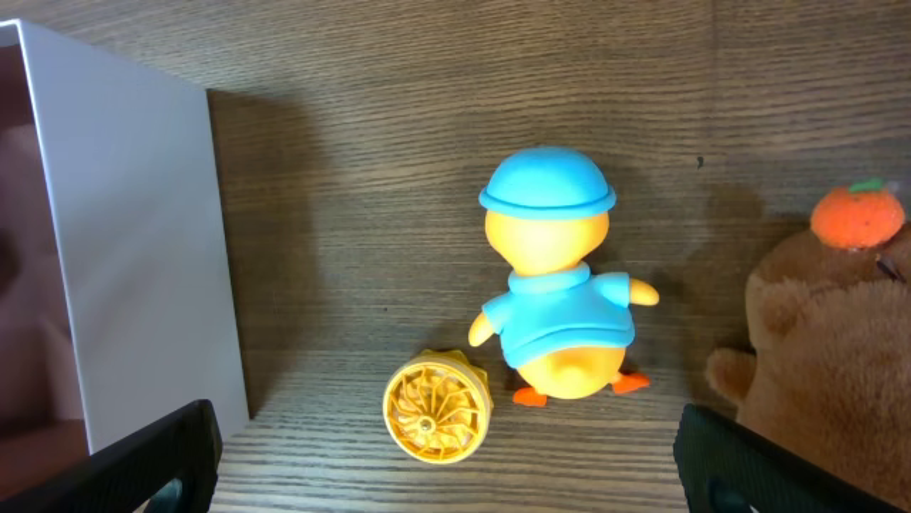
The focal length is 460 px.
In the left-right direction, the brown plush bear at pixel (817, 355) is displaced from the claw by 4.6 inches to the right.
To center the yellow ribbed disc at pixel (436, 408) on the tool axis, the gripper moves 0.3 inches to the left and 3.2 inches down.
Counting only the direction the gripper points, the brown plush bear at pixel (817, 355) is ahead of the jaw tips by 2.0 inches.
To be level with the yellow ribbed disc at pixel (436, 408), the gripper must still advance 3.6 inches.
